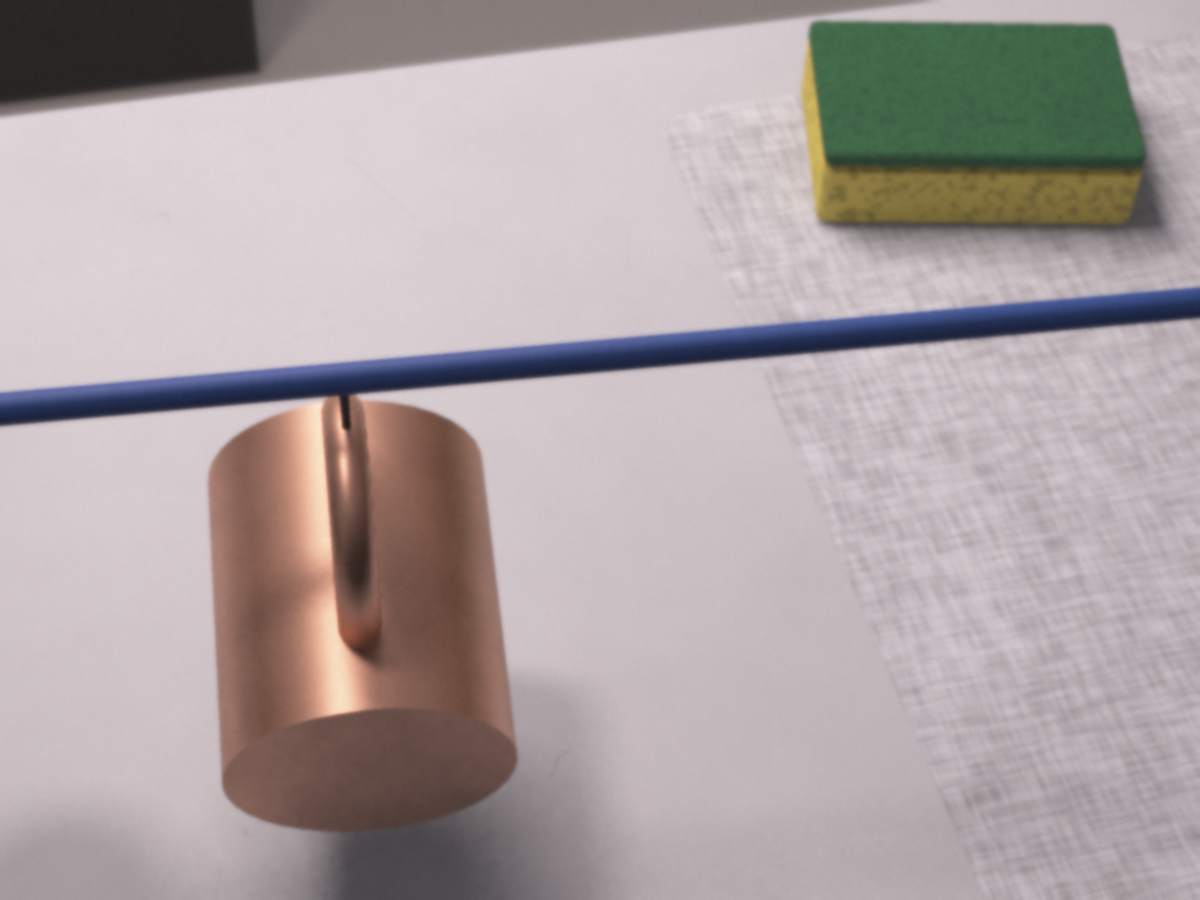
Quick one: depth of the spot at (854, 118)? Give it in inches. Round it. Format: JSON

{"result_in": 30}

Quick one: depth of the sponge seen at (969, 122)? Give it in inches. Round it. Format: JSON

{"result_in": 30}

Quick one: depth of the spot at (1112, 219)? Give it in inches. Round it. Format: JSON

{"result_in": 31}

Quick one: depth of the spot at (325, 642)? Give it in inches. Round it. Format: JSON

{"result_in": 21}

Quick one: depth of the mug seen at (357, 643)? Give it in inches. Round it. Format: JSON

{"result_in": 21}

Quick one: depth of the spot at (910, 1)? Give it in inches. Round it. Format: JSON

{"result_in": 90}

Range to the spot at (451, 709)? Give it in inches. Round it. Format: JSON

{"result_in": 21}

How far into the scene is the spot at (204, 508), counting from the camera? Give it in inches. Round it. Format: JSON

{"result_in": 27}

